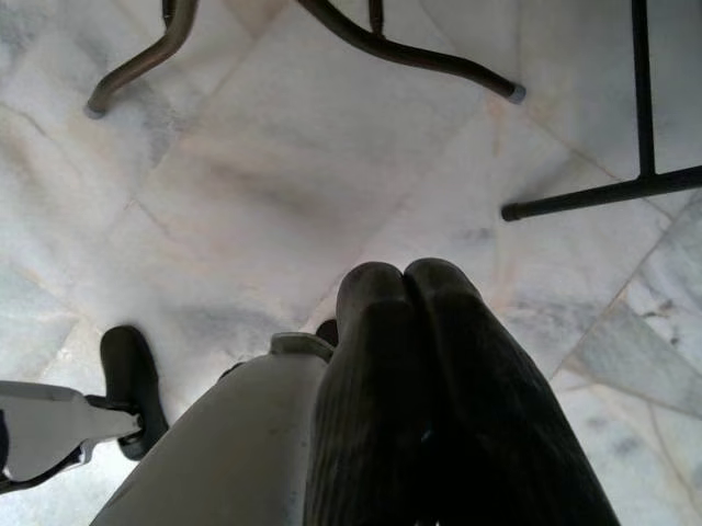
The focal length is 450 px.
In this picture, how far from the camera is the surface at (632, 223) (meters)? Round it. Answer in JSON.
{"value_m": 0.63}
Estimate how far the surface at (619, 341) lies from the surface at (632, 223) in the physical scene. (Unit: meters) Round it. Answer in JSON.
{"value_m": 0.17}
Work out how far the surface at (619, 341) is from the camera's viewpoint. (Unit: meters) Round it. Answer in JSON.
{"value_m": 0.63}
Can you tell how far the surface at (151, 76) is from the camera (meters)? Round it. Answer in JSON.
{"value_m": 0.61}
